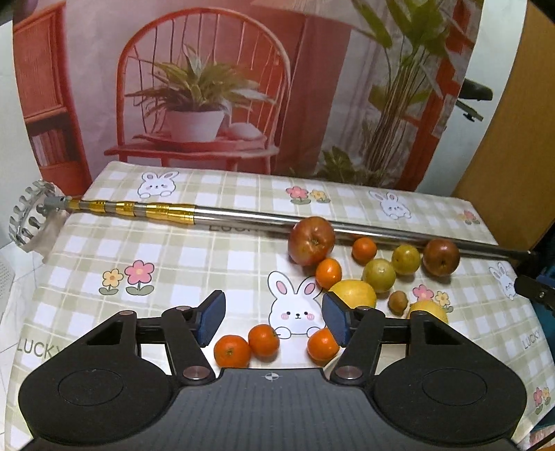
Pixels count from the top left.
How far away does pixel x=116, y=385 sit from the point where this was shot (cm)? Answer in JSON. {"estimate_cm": 4.8}
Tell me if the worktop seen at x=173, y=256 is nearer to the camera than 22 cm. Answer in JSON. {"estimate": false}
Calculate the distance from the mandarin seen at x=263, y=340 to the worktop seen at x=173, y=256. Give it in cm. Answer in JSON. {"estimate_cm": 17.0}
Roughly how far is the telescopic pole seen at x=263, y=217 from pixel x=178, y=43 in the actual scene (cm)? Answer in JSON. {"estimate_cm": 42.2}
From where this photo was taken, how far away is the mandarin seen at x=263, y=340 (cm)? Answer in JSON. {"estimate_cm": 24.6}
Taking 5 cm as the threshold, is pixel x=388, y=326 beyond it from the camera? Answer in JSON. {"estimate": true}
